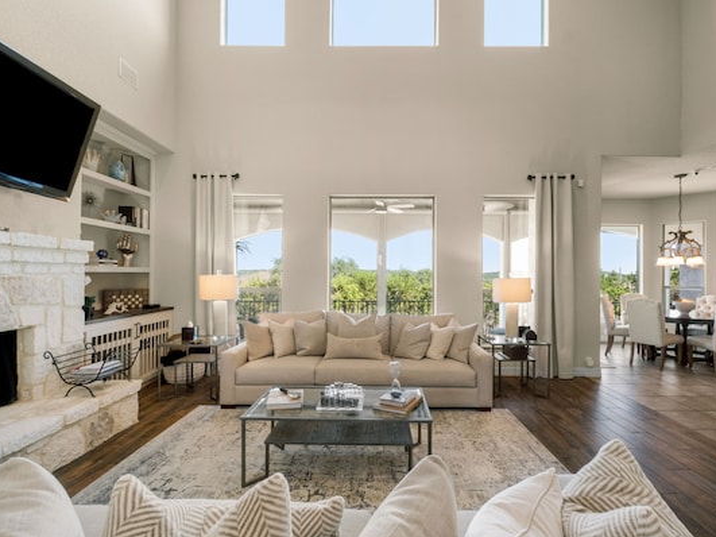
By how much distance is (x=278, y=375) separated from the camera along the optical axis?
3966 mm

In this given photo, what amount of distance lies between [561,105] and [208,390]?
17.4 feet

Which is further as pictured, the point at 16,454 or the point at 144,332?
the point at 144,332

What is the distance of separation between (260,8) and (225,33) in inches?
21.2

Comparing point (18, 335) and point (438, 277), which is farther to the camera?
point (438, 277)

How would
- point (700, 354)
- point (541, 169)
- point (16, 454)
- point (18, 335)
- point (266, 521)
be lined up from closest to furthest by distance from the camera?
point (266, 521) < point (16, 454) < point (18, 335) < point (541, 169) < point (700, 354)

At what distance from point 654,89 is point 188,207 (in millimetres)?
5955

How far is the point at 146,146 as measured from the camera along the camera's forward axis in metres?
5.17

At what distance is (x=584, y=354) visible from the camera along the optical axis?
206 inches

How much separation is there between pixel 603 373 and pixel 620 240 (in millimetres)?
3928

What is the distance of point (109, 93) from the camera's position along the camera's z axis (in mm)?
4176

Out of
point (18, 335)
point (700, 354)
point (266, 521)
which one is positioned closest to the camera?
point (266, 521)

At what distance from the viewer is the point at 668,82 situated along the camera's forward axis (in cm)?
516

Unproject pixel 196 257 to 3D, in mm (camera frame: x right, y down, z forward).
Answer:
(-1986, -143, 5411)

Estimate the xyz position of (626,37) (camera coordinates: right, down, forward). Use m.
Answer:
(3.33, -2.87, 5.19)

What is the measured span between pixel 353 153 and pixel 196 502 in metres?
4.58

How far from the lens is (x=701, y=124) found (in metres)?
4.88

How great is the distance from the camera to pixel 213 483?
260 cm

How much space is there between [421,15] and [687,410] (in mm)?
5267

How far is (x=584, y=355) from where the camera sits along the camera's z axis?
5224mm

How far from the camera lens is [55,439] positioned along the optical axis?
283 cm

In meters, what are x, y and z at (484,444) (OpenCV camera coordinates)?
(0.93, 1.29, 3.13)
